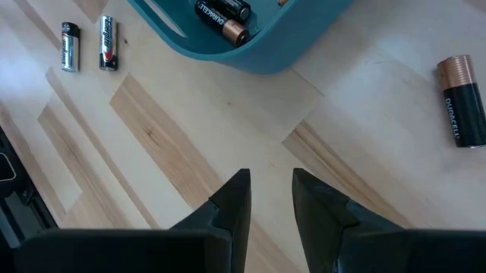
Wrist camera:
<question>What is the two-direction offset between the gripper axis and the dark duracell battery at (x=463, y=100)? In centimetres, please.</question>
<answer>right 10.4 centimetres, up 3.0 centimetres</answer>
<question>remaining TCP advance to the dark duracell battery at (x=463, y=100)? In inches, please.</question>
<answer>1.2 inches</answer>
